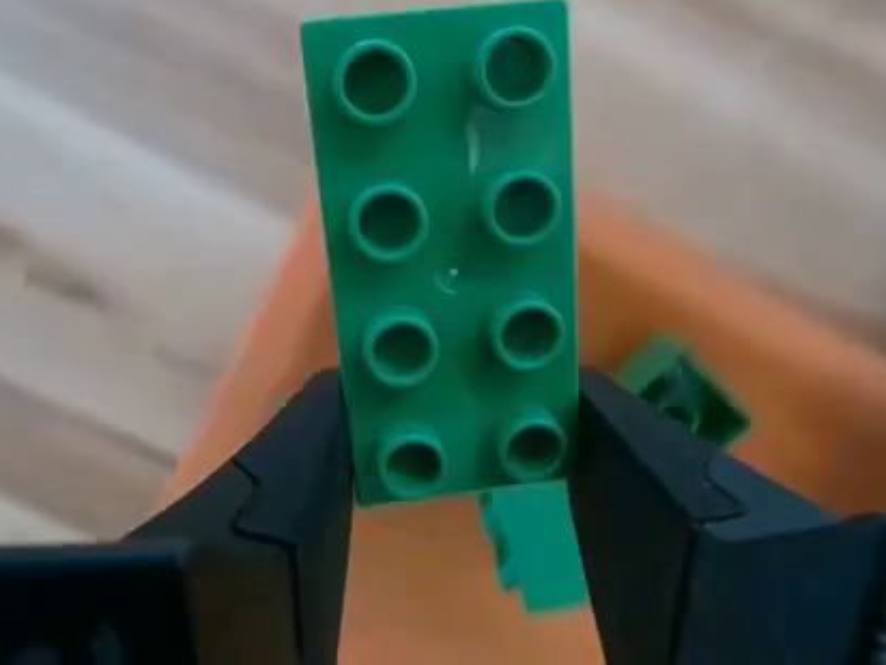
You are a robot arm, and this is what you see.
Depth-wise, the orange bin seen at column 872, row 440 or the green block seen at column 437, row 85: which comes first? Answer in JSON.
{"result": "green block"}
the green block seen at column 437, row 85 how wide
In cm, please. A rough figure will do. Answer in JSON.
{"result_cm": 3}
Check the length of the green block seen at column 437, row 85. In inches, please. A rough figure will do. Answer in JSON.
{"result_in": 2}
